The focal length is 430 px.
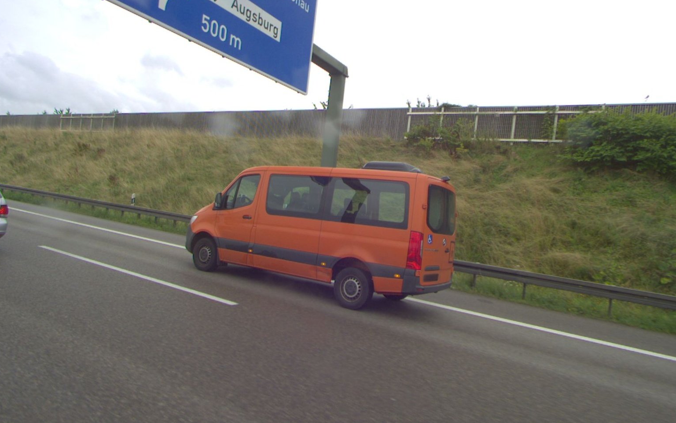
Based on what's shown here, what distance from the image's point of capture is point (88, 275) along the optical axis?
289 inches

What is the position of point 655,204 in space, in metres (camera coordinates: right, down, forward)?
(11.60, -0.25, 15.64)

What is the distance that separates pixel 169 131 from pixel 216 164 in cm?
1301

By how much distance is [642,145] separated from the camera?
680 inches

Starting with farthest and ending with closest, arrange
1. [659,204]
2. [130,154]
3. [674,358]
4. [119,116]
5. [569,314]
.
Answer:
[119,116], [130,154], [659,204], [569,314], [674,358]

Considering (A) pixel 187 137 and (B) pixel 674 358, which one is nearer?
(B) pixel 674 358

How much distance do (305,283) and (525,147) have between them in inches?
677

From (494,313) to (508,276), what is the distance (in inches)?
123

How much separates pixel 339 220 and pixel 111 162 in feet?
107

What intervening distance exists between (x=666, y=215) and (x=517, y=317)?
10.5 metres

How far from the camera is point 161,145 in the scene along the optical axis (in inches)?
1391

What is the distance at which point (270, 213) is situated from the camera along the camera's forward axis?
8.36m

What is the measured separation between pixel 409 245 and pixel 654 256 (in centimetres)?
1073

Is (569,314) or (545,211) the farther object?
(545,211)

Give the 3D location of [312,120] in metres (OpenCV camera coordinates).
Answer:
(-1.79, -6.18, 30.85)

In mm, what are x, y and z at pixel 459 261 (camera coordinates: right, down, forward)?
(1803, 713, 6411)

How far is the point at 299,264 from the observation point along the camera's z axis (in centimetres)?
789

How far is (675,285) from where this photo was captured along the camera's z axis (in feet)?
41.0

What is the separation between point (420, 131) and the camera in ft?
79.6

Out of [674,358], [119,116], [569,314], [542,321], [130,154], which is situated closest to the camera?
[674,358]

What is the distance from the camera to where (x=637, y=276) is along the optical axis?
42.3ft

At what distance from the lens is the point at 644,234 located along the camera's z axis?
14.2 meters
